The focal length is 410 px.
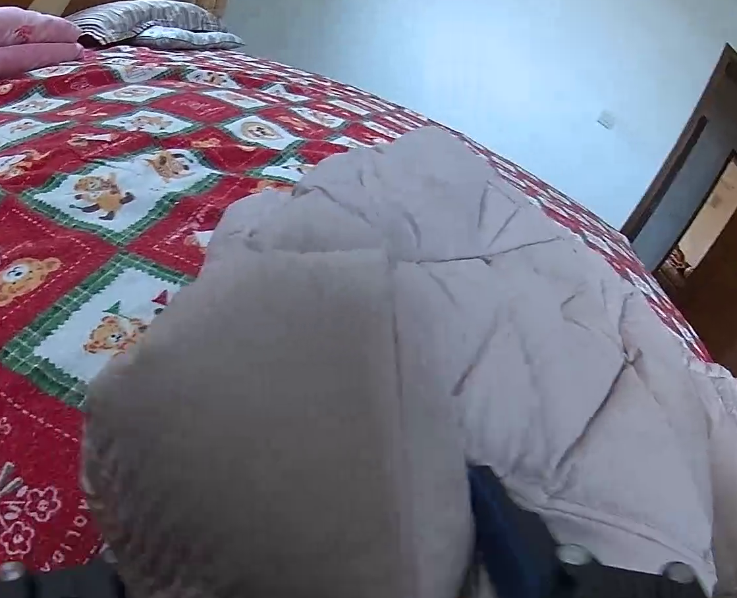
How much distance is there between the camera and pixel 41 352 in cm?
12.0

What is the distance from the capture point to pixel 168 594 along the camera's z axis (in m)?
0.053

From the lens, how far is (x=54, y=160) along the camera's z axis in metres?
0.223

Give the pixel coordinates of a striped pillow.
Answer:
(149, 24)

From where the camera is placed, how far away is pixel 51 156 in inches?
8.93

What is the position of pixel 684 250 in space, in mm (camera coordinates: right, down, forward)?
(3503, -705, 3500)

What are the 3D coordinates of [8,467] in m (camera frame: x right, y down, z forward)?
(-0.114, 0.047, 0.082)

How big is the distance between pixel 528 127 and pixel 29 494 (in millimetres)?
2322

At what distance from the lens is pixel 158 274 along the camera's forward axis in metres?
0.185

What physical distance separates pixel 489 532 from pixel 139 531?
7.7 cm

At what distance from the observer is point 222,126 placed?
405mm

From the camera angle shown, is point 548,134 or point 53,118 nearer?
point 53,118

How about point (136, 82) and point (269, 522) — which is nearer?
point (269, 522)

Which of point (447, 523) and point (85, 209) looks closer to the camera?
point (447, 523)

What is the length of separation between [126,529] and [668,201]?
180.74 inches

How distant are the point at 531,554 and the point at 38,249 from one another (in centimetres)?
23.7

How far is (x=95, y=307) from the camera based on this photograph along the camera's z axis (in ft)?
0.493

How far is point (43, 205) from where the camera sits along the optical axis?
183 millimetres
